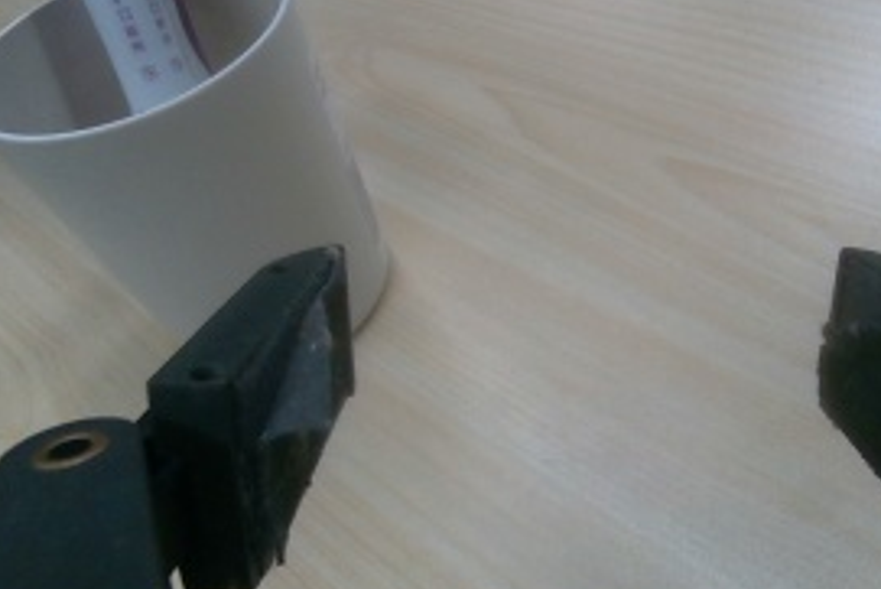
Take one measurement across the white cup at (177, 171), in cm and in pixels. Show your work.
Actual size: about 6.4 cm
Edge pixels: (60, 215), (328, 115)
Apparent size = sqrt((328 - 60)^2 + (215 - 115)^2) = 286 px
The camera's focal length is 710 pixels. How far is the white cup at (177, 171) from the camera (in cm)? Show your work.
Distance from the camera = focal length * actual size / apparent size = 710 * 6.4 / 286 = 15.9 cm
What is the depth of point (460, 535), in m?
0.171
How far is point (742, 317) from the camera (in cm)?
20.0
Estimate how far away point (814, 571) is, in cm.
15.4
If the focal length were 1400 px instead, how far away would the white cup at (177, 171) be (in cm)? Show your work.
Distance from the camera = focal length * actual size / apparent size = 1400 * 6.4 / 286 = 31.3 cm
